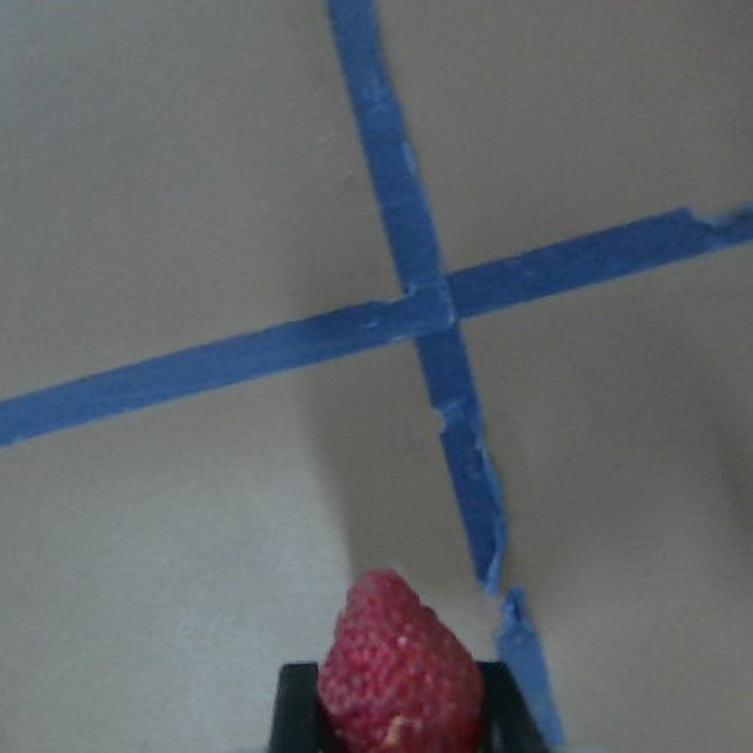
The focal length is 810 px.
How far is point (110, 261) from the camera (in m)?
0.17
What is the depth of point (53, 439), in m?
0.18
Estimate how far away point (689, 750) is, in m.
0.18
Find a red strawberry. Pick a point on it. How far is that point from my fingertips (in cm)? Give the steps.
Where the fingertips would meet: at (394, 713), depth ≈ 16.0 cm
Red strawberry: at (400, 692), depth ≈ 13.6 cm
Forward = object depth − fingertip depth = 13.6 − 16.0 = -2.4 cm
Right of the fingertips ≈ -0.1 cm
Down from the fingertips ≈ -1.2 cm
Distance = √(forward² + right² + down²) = √((-2.4)² + (-0.1)² + (-1.2)²) = 2.7 cm
